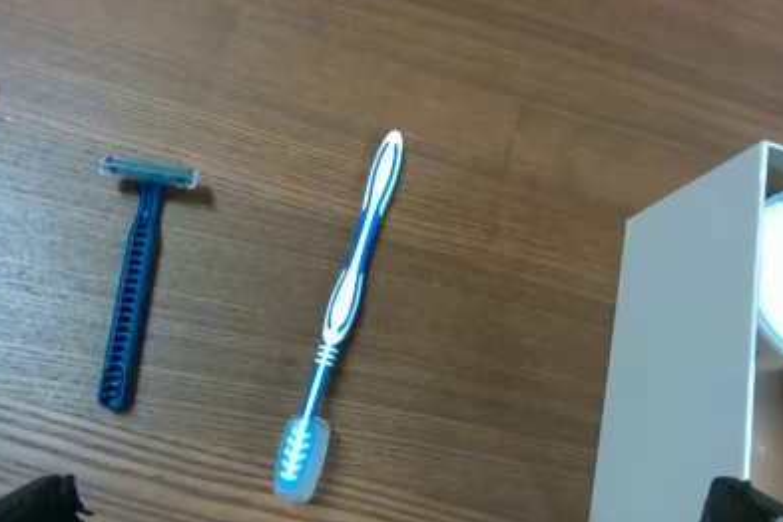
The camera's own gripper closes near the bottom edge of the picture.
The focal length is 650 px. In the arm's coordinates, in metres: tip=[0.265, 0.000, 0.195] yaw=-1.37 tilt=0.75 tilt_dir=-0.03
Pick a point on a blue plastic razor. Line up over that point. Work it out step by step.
Blue plastic razor: at (156, 178)
Going straight down, the gripper lands at: (296, 475)
Offset right in the image ≈ -0.070 m
Offset up in the image ≈ 0.131 m
Image right, in the arm's axes = (cos(yaw), sin(yaw)) = (cos(-1.37), sin(-1.37)) = (0.199, -0.980)
Image up, in the arm's axes = (-sin(yaw), cos(yaw)) = (0.980, 0.199)
Move = offset right × image right + offset up × image up = -0.070 × (0.199, -0.980) + 0.131 × (0.980, 0.199) = (0.114, 0.095) m
New position = tip + move = (0.265, 0.000) + (0.114, 0.095) = (0.379, 0.095) m
Length of the move = √(0.114² + 0.095²) = 0.148 m
Lined up before the move (within 0.02 m)? 0.148 ≥ 0.02, so no
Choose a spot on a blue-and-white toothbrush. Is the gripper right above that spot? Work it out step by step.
Blue-and-white toothbrush: at (301, 455)
Going straight down, the gripper lands at: (296, 475)
Offset right in the image ≈ 0.002 m
Offset up in the image ≈ 0.009 m
Image right, in the arm's axes = (cos(yaw), sin(yaw)) = (cos(-1.37), sin(-1.37)) = (0.199, -0.980)
Image up, in the arm's axes = (-sin(yaw), cos(yaw)) = (0.980, 0.199)
Move = offset right × image right + offset up × image up = 0.002 × (0.199, -0.980) + 0.009 × (0.980, 0.199) = (0.009, 0.000) m
New position = tip + move = (0.265, 0.000) + (0.009, 0.000) = (0.274, 0.000) m
Length of the move = √(0.009² + 0.000²) = 0.009 m
Lined up (within 0.02 m)? 0.009 < 0.02, so yes
